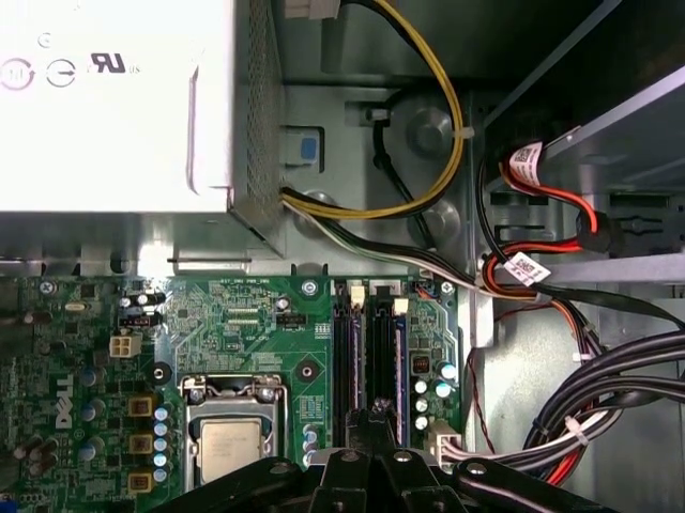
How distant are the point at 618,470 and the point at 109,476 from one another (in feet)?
0.927

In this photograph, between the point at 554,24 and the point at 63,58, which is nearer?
the point at 63,58

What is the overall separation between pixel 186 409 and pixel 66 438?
6.3 cm

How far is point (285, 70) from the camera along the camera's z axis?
0.223 metres

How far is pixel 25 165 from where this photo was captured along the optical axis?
7.9 cm

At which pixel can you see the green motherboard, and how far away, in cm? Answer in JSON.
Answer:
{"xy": [246, 322], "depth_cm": 22.0}

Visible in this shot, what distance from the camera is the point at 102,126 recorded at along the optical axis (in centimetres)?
8.0

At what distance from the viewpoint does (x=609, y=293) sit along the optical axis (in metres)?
0.167

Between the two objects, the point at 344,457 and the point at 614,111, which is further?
the point at 614,111

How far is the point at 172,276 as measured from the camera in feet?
0.716

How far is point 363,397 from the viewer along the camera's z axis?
21.6 centimetres

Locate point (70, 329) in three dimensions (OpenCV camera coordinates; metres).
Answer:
(-0.139, 0.035, 0.213)

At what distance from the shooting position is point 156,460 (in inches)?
8.07

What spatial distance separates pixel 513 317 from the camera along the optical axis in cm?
24.6

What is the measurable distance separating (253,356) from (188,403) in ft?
0.127

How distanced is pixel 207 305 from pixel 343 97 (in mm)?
138

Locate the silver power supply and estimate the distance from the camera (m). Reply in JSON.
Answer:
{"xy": [107, 96], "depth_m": 0.081}

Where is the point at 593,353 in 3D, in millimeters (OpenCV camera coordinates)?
(115, 42, 192)

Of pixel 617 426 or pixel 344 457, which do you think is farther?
pixel 617 426
